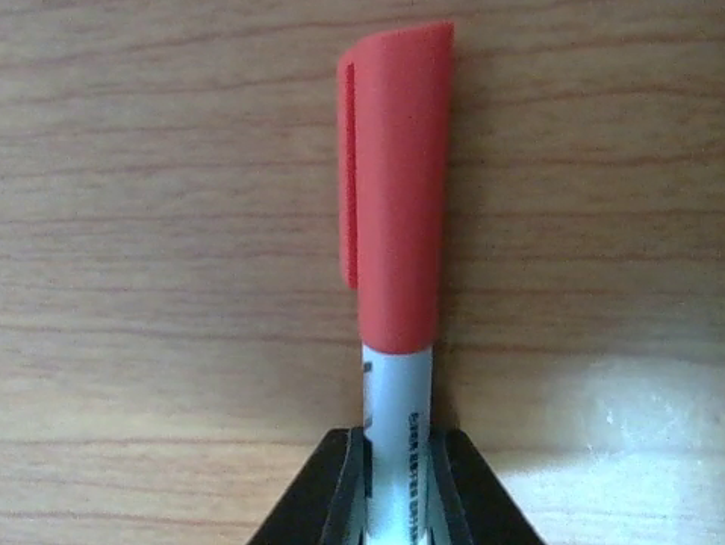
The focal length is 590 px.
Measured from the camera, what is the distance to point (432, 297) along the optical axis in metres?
0.08

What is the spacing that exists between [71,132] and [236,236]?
0.097 feet

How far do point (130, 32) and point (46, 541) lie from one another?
0.10 metres

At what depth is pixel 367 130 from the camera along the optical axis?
0.07m

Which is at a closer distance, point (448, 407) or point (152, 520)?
point (448, 407)

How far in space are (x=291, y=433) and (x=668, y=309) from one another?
0.206 feet

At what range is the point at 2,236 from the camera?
3.97 inches

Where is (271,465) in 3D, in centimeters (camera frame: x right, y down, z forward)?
(-1.6, 3.4, 10.6)

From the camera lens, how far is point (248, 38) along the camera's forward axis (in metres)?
0.08

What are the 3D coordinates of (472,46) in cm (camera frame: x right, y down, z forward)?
(1.4, -2.9, 7.3)

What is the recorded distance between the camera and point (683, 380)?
3.26 inches

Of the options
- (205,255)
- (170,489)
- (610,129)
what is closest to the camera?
(610,129)

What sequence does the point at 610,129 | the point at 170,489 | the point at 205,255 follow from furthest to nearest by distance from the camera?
1. the point at 170,489
2. the point at 205,255
3. the point at 610,129

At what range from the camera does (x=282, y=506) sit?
0.07 m

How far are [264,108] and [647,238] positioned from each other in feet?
0.18

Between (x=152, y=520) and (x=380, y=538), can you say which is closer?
(x=380, y=538)

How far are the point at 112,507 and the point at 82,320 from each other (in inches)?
1.60

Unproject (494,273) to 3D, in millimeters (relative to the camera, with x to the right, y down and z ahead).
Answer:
(19, 0, 83)

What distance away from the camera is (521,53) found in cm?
7.2

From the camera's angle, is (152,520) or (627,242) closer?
(627,242)

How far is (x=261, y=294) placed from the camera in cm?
9.3

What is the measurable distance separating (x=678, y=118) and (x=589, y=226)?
1.7 cm

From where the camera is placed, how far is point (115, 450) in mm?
113
